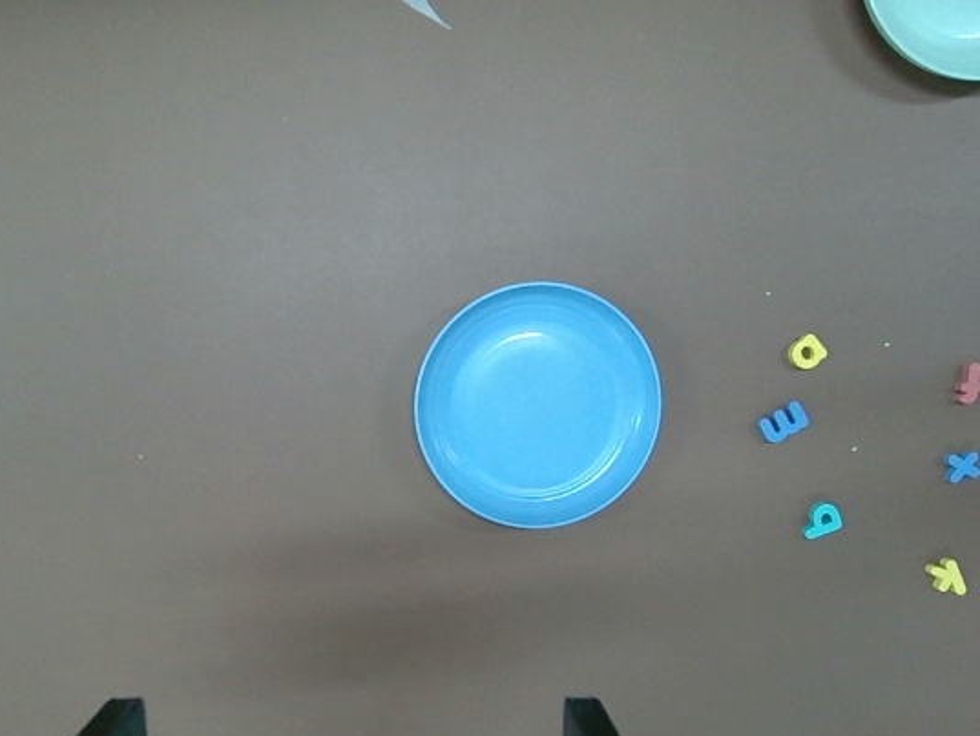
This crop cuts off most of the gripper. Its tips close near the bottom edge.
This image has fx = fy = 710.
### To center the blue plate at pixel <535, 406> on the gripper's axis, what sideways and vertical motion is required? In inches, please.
4.7 to the right, then 2.3 up

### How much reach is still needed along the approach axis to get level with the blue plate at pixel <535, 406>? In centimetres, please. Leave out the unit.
42.4

